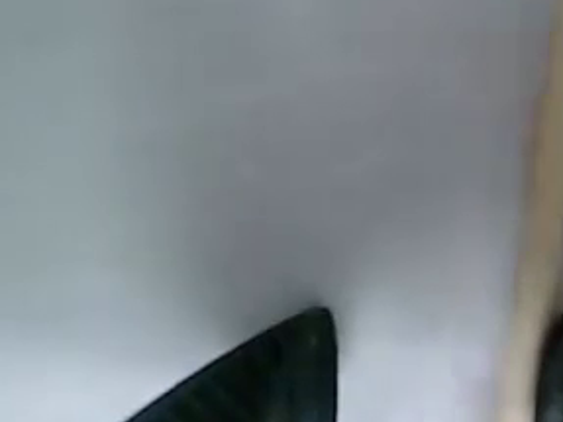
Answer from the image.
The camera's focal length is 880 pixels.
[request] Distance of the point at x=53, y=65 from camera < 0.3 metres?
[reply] Yes
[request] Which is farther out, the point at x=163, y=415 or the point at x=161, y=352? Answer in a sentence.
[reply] From the camera's viewpoint, the farther of the point at x=163, y=415 and the point at x=161, y=352 is the point at x=161, y=352.
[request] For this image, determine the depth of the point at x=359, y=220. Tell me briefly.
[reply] The point at x=359, y=220 sits 0.135 metres from the camera.
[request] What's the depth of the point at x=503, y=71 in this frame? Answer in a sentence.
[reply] The estimated depth of the point at x=503, y=71 from the camera is 0.128 metres.
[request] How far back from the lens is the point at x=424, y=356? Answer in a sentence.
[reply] The point at x=424, y=356 appears at a camera distance of 0.142 metres.
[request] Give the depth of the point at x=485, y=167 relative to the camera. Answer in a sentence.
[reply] The range from the camera to the point at x=485, y=167 is 0.132 metres.
